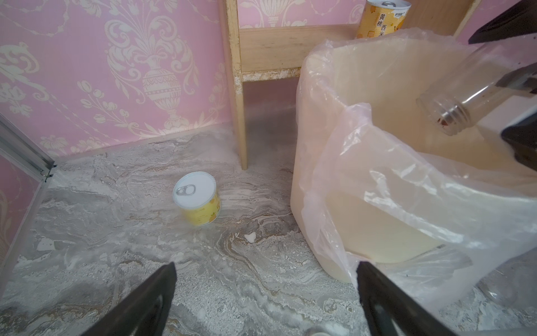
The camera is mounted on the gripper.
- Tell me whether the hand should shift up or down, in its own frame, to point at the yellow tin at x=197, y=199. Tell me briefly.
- The gripper should go down.
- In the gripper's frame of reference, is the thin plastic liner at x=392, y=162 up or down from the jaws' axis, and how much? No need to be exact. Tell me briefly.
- You need 40 mm up.
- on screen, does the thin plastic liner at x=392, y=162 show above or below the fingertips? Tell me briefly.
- In the picture, the thin plastic liner at x=392, y=162 is above the fingertips.
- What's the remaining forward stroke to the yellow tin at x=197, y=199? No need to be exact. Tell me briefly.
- 203 mm or so.
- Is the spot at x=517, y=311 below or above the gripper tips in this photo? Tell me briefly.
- The spot at x=517, y=311 appears below the gripper tips in the photo.
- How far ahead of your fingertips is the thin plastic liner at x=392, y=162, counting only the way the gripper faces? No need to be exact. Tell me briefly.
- 36 mm from the fingertips.
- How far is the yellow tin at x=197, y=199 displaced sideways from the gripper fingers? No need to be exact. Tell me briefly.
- 119 mm to the left, approximately.
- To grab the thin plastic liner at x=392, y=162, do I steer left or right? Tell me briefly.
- That's right.
